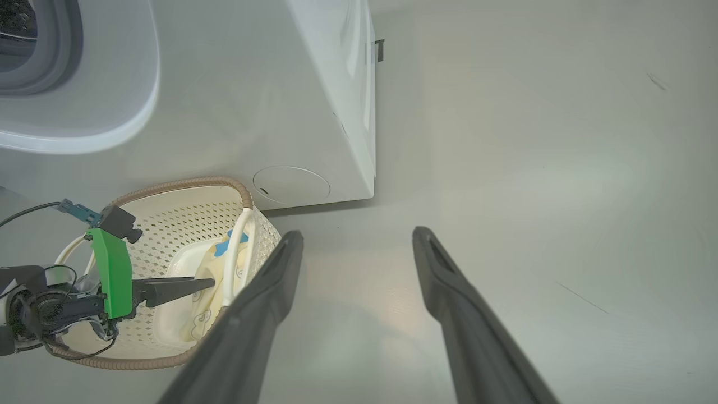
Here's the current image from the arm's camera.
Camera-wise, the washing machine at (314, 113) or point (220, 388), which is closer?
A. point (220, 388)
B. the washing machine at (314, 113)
A
